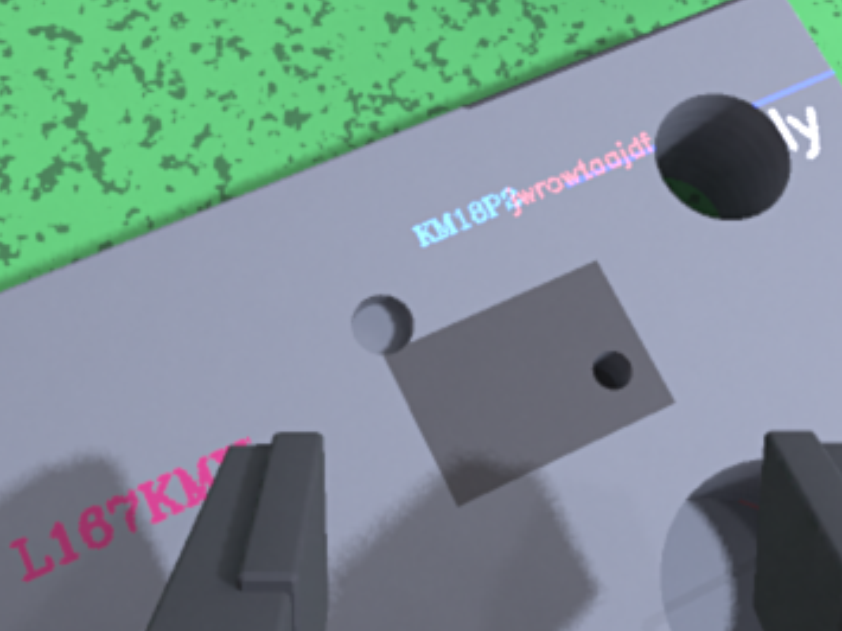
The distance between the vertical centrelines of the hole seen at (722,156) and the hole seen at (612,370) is 0.036 m.
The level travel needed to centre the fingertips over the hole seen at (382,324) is 0.034 m.
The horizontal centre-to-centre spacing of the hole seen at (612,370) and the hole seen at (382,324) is 0.031 m.
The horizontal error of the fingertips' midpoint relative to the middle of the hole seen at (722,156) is 0.067 m.
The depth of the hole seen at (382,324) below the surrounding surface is 0.004 m.
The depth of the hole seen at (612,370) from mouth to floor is 0.009 m.
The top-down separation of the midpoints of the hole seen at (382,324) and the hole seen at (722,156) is 0.055 m.
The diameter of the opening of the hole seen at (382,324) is 0.008 m.
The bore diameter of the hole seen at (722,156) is 0.020 m.
